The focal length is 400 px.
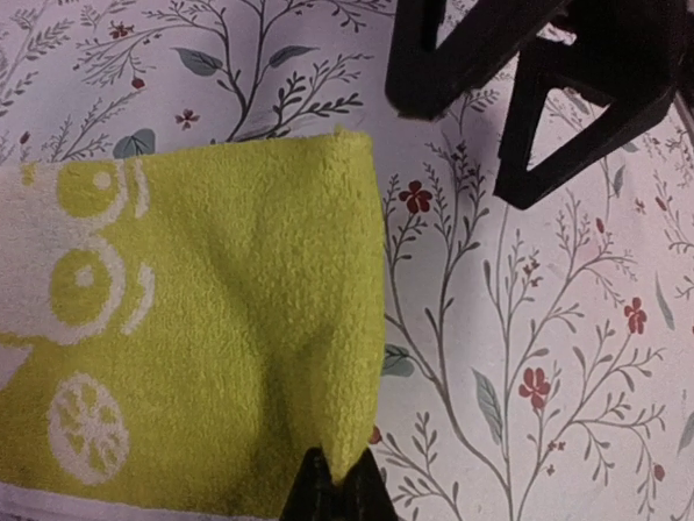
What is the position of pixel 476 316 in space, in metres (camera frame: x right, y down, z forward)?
(0.048, 0.021, 0.141)

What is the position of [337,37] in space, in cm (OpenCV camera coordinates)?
(-0.4, -11.7, 18.6)

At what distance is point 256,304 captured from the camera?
0.106 metres

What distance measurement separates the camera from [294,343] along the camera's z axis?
9.8cm

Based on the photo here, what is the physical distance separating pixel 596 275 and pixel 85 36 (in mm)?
294

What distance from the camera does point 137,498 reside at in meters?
0.088

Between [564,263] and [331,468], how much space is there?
0.135m

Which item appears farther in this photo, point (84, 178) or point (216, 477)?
point (84, 178)

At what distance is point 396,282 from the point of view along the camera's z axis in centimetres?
14.1

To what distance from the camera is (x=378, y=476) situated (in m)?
0.076

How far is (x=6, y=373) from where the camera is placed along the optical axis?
0.092 m

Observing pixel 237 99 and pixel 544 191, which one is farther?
pixel 237 99

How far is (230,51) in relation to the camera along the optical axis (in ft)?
0.562

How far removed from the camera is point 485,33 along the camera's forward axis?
0.229 ft

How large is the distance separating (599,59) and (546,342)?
11.5cm

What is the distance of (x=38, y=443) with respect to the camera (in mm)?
87

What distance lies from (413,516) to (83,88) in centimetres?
22.9

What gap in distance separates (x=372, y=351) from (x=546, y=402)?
0.295 ft

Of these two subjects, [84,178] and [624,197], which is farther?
[624,197]

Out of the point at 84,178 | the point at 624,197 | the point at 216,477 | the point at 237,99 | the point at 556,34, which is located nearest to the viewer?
the point at 216,477

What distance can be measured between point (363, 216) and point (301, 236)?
17 millimetres

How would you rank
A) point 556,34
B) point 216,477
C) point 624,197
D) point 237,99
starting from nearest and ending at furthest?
1. point 216,477
2. point 237,99
3. point 624,197
4. point 556,34

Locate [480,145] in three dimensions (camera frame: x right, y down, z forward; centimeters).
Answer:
(6.3, -5.3, 17.3)
